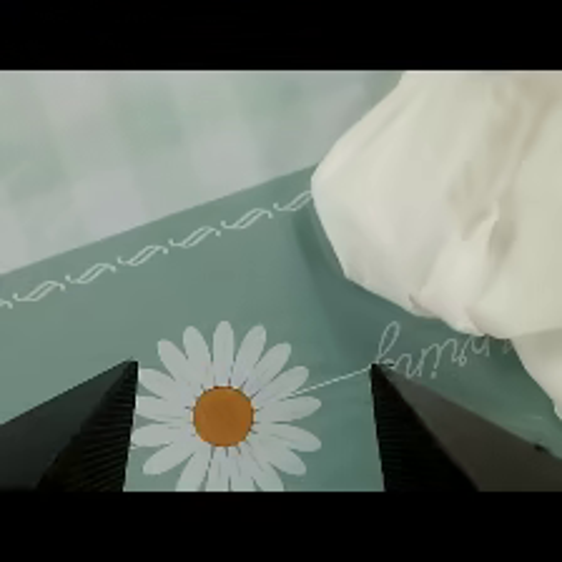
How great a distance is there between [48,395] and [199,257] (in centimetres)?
12.8

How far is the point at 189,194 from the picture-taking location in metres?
0.380

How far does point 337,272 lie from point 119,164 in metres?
0.153

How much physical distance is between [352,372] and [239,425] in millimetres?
78

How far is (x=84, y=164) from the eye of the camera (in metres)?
0.380

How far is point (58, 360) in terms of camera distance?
377mm

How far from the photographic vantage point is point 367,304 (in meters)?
0.378

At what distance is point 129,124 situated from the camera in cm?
38.1

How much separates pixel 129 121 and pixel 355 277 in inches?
6.78

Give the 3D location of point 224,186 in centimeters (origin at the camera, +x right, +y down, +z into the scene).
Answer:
(-2.4, -6.5, 38.0)

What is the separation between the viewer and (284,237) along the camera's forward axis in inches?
14.93

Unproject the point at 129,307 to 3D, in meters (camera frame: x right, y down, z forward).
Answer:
(-0.083, 0.010, 0.378)

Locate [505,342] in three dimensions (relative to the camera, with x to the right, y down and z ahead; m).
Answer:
(0.152, 0.032, 0.377)

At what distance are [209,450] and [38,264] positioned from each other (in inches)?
6.22

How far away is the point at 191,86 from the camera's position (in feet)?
1.251

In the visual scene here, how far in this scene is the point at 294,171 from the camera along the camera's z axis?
0.380 meters

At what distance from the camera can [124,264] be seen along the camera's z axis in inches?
14.92

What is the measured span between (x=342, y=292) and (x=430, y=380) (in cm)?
7.7
